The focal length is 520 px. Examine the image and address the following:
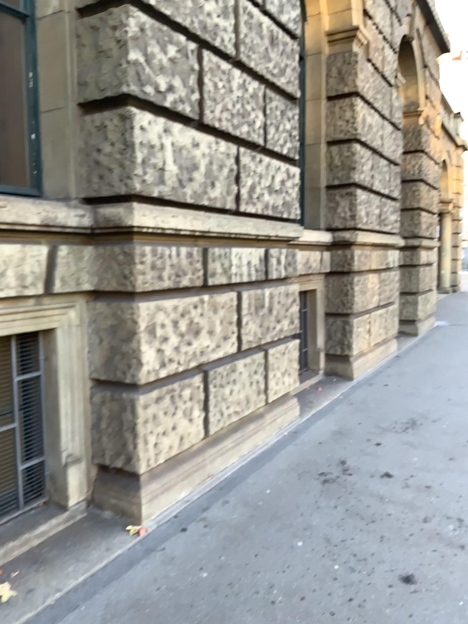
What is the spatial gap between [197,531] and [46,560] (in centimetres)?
78

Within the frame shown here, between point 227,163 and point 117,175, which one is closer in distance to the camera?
point 117,175

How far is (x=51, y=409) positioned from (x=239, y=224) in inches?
69.5

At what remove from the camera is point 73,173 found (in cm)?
292

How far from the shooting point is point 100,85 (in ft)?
9.20

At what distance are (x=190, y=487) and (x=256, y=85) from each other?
2.89 m

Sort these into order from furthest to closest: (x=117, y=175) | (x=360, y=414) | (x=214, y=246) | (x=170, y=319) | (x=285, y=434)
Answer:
(x=360, y=414) → (x=285, y=434) → (x=214, y=246) → (x=170, y=319) → (x=117, y=175)

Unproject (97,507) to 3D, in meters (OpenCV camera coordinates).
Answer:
(-0.77, 1.15, 2.97)

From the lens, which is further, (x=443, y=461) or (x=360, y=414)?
(x=360, y=414)

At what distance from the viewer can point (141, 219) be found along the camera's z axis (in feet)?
9.37

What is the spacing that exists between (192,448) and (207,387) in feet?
1.31

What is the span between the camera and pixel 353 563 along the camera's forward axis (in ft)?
8.44

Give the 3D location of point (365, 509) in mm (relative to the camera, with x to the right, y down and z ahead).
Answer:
(787, 1212, 3100)

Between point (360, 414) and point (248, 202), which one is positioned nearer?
point (248, 202)

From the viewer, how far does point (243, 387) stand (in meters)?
3.91

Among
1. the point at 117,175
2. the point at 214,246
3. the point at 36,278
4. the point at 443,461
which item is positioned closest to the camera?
the point at 36,278

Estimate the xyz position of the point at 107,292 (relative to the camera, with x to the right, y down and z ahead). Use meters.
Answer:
(-0.70, -0.07, 2.89)

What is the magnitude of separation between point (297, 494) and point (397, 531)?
65 centimetres

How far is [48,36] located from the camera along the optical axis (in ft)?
9.48

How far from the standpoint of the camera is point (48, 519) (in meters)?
2.75

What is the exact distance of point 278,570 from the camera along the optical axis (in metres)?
2.51

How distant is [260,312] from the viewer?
412 cm

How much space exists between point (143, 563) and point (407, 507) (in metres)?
1.59
